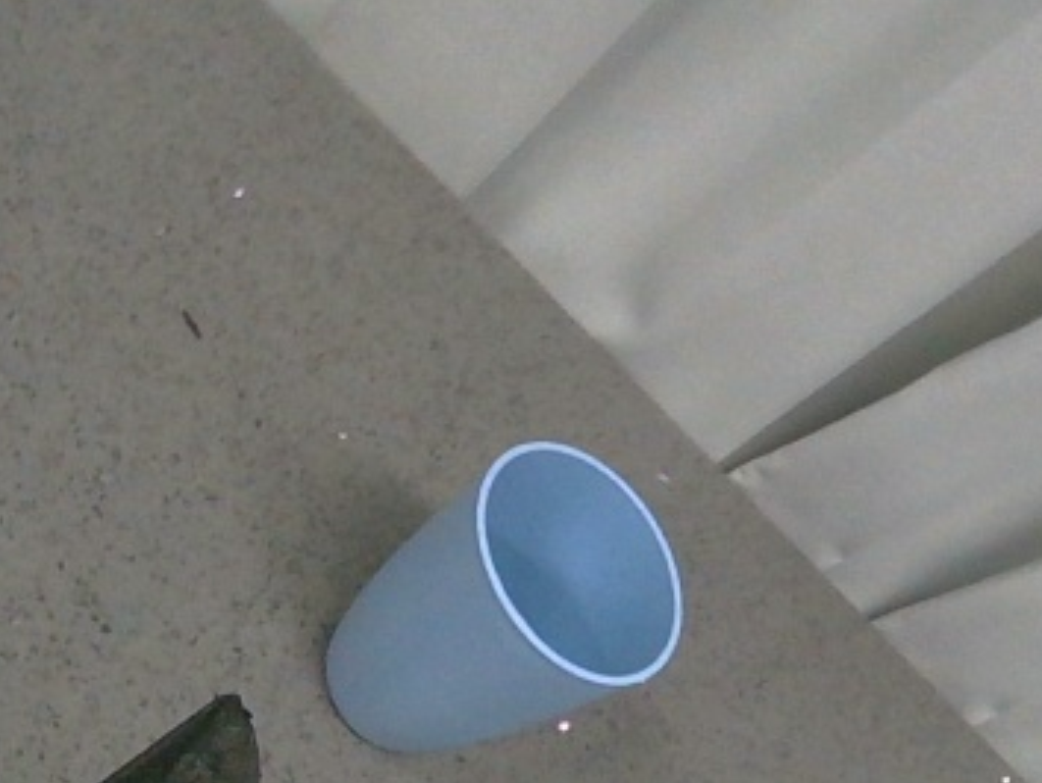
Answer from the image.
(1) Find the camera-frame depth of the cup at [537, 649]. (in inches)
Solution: The distance from the camera to the cup at [537, 649] is 12.3 inches.
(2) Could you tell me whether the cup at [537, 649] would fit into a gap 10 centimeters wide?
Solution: Yes
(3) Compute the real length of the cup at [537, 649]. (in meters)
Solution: Lengthwise, the cup at [537, 649] comes in at around 0.115 meters.
